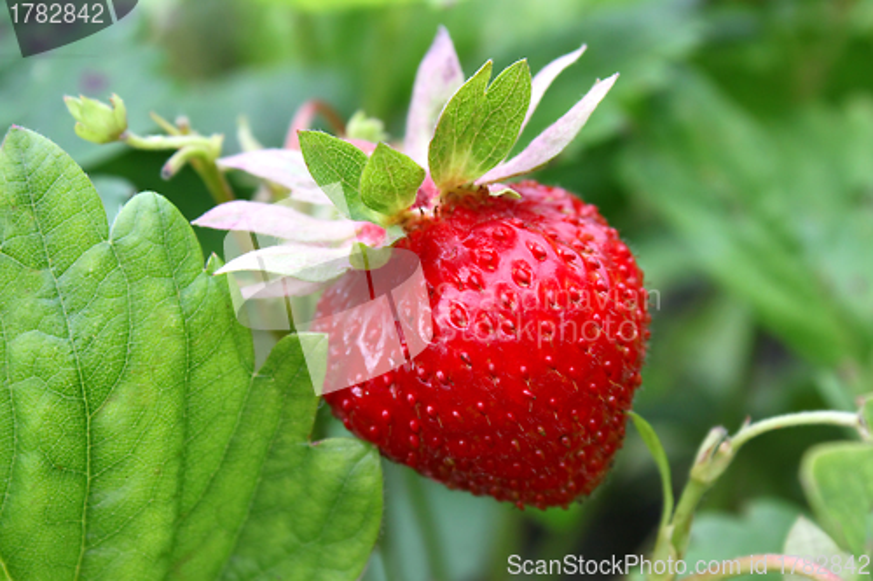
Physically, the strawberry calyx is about 4 centimeters in length.
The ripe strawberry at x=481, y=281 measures 3 centimeters across.
